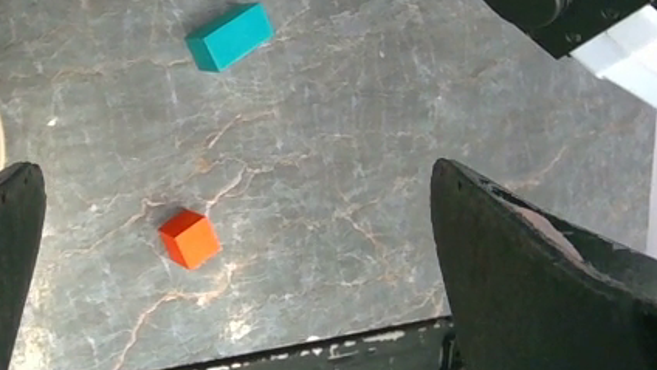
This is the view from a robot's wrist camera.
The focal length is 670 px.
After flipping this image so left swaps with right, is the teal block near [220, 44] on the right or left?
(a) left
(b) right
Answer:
(b) right
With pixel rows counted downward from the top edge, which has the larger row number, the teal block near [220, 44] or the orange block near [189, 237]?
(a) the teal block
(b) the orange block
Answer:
(b) the orange block
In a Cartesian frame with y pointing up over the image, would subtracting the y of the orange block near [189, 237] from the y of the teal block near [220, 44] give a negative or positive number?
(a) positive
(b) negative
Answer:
(a) positive
